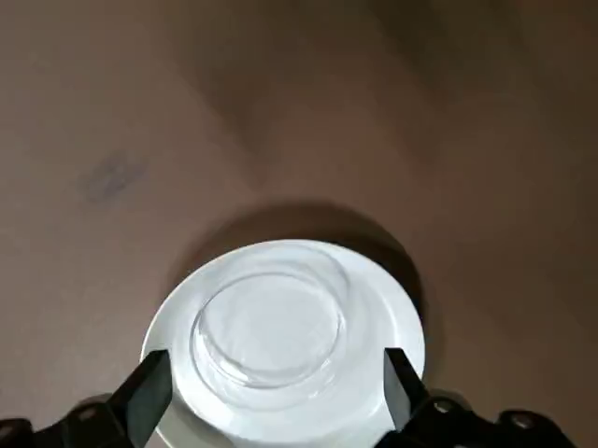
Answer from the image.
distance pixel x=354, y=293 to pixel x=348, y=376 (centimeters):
6.6
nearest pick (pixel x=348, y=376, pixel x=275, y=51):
pixel x=275, y=51
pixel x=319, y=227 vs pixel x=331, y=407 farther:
pixel x=331, y=407
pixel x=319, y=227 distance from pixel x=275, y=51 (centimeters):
10.5
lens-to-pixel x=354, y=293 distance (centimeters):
24.1
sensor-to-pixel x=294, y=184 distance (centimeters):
22.0
